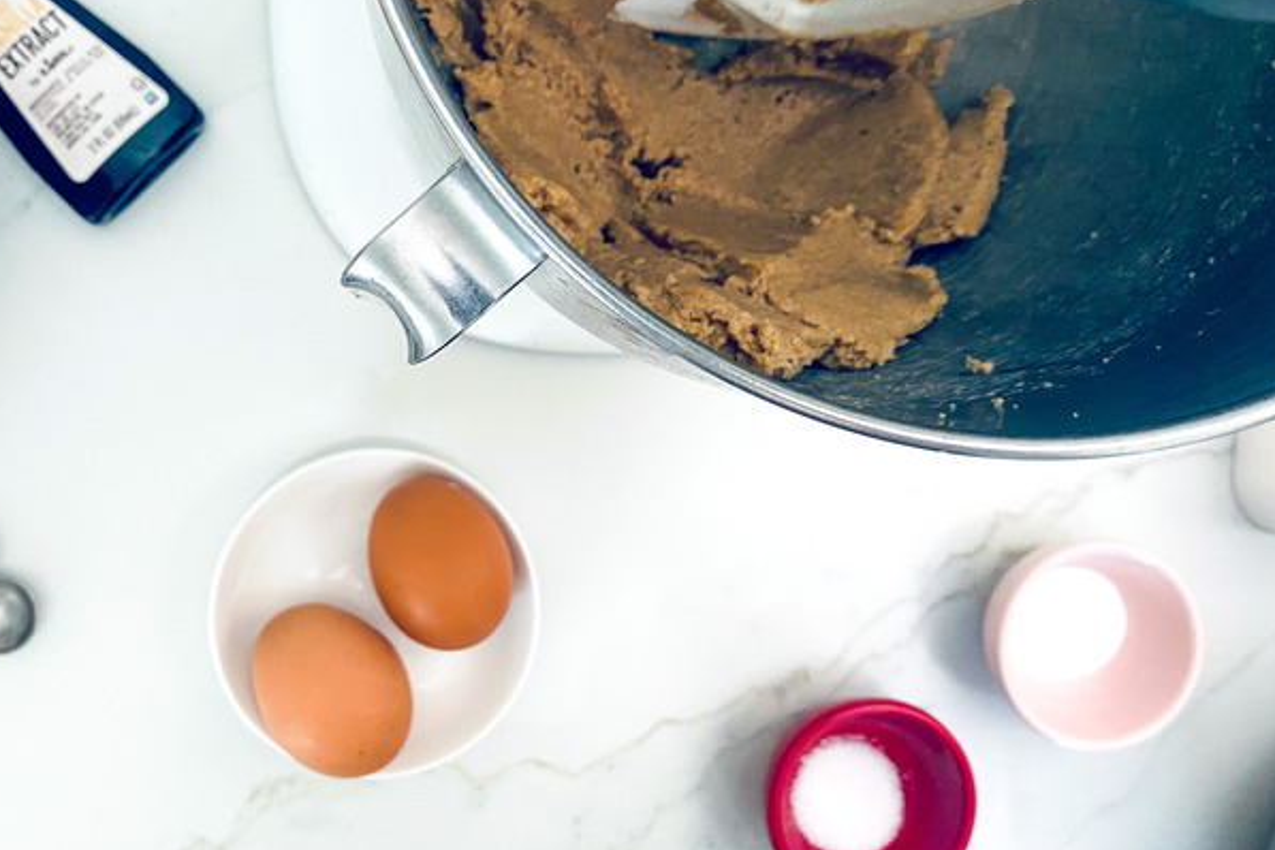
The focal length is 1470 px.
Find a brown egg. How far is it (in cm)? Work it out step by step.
Location: (332, 690)
Endpoints: (278, 616), (385, 765)
Apparent size = √((385 − 278)² + (765 − 616)²) = 183 px
Actual size ≈ 5.2 cm
Depth = focal length × actual size ÷ apparent size = 1470 × 5.2 ÷ 183 = 41.8 cm
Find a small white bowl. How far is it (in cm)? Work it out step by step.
Location: (338, 575)
Endpoints: (244, 515), (509, 703)
Apparent size = √((509 − 244)² + (703 − 515)²) = 325 px
Actual size ≈ 9.9 cm
Depth = focal length × actual size ÷ apparent size = 1470 × 9.9 ÷ 325 = 44.8 cm
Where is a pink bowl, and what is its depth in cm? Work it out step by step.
Location: (1132, 665)
Endpoints: (1019, 712), (1188, 592)
Apparent size = √((1188 − 1019)² + (712 − 592)²) = 207 px
Actual size ≈ 6.4 cm
Depth = focal length × actual size ÷ apparent size = 1470 × 6.4 ÷ 207 = 45.4 cm
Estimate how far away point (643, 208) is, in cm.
39.6
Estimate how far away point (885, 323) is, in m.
0.37
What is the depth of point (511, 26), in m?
0.38
